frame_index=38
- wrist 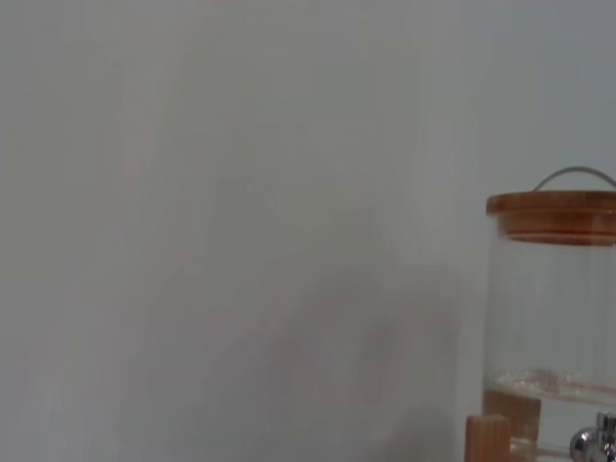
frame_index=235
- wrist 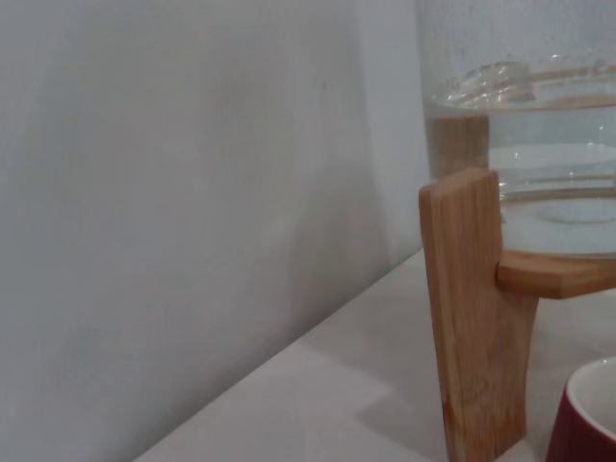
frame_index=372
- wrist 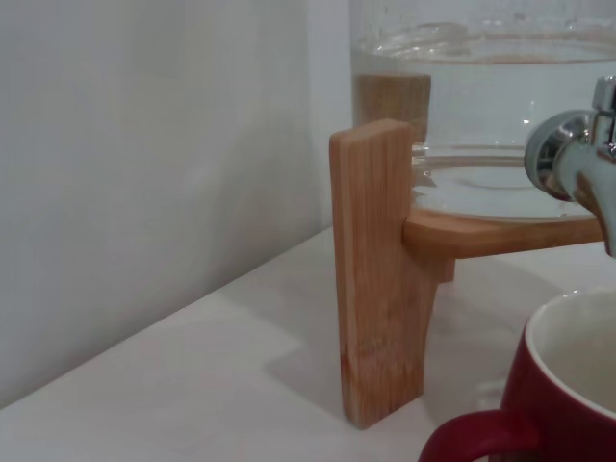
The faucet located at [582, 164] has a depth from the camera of 19.9 cm.
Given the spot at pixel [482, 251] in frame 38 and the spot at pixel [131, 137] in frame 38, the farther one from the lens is the spot at pixel [482, 251] in frame 38.
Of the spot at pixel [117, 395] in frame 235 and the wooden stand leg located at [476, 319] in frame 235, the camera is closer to the wooden stand leg located at [476, 319] in frame 235.
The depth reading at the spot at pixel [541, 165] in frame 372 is 21.5 cm.
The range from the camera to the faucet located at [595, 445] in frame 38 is 41.1 cm.
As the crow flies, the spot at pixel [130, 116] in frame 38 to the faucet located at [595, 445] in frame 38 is 41.4 cm.
